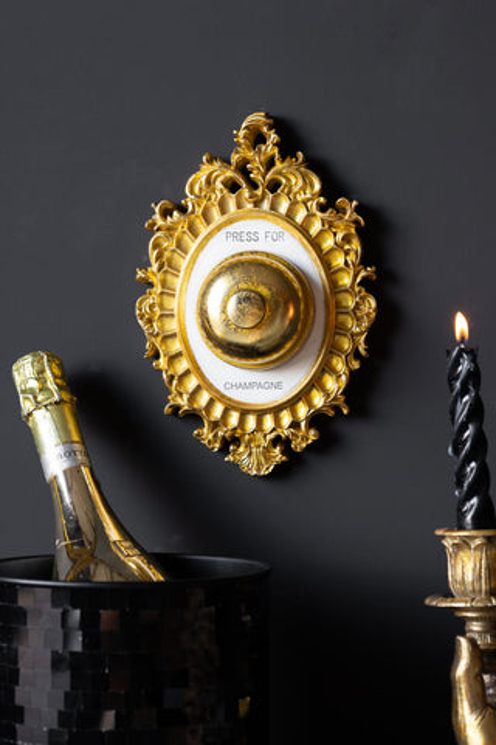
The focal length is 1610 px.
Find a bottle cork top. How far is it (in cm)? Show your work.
Location: (41, 382)
Edges: (31, 353), (48, 405)
Span in the image = √((48 - 31)² + (405 - 353)²) = 55 px
Actual span ≈ 3.8 cm
Distance from the camera = focal length × actual span / span in the image = 1610 × 3.8 / 55 = 111.2 cm
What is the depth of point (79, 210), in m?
1.19
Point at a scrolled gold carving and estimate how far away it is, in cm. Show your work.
Location: (326, 241)
Edges: (254, 114), (258, 474)
Span in the image = √((258 - 254)² + (474 - 114)²) = 360 px
Actual span ≈ 25.4 cm
Distance from the camera = focal length × actual span / span in the image = 1610 × 25.4 / 360 = 113.6 cm
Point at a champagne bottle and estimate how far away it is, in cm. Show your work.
Location: (75, 483)
Edges: (27, 354), (112, 581)
Span in the image = √((112 - 27)² + (581 - 354)²) = 242 px
Actual span ≈ 16.4 cm
Distance from the camera = focal length × actual span / span in the image = 1610 × 16.4 / 242 = 109.1 cm
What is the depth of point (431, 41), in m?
1.13
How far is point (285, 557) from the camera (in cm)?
114.0
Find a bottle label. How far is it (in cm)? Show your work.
Location: (64, 458)
Edges: (42, 467), (86, 449)
Span in the image = √((86 - 42)² + (467 - 449)²) = 48 px
Actual span ≈ 3.2 cm
Distance from the camera = focal length × actual span / span in the image = 1610 × 3.2 / 48 = 107.3 cm
